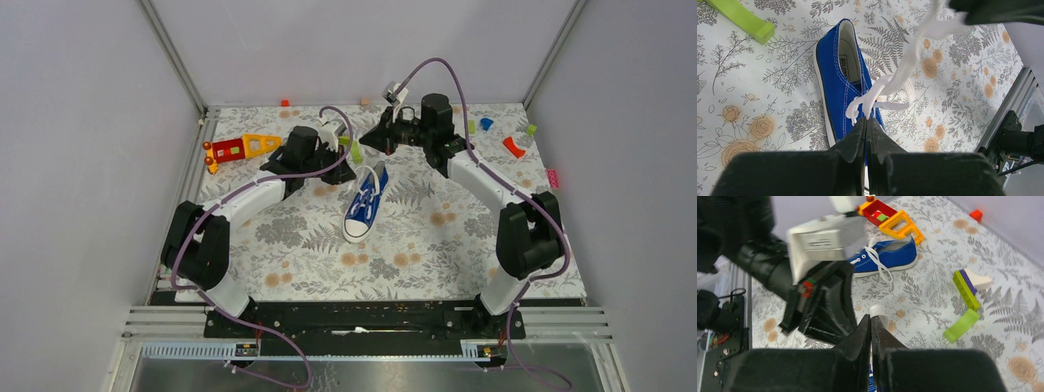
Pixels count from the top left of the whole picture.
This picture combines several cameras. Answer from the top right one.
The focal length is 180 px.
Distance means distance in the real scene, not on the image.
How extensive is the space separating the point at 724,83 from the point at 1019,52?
2.588 ft

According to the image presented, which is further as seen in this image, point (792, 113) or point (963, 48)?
point (963, 48)

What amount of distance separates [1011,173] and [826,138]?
525 mm

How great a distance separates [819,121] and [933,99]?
0.805 feet

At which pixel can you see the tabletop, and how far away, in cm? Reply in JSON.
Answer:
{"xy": [746, 94], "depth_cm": 23.1}

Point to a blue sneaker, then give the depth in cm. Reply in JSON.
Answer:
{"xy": [835, 69], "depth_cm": 22.8}

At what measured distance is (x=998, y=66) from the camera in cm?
51.9

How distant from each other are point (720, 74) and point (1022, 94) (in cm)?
76.0

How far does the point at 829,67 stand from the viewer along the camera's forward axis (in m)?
0.234

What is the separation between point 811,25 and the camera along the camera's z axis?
279mm

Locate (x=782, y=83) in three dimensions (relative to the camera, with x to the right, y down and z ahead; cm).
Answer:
(-12.8, -2.3, 25.2)

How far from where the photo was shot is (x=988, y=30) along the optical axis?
1.684ft

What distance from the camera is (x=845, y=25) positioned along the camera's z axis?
0.737 ft

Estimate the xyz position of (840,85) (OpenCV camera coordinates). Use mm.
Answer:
(-41, -19, 231)

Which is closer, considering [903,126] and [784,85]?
[784,85]

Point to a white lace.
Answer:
(877, 88)

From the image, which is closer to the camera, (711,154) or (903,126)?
(711,154)

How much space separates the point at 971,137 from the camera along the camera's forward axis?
428mm

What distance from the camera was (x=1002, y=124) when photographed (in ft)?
1.594

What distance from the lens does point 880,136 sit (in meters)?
0.099
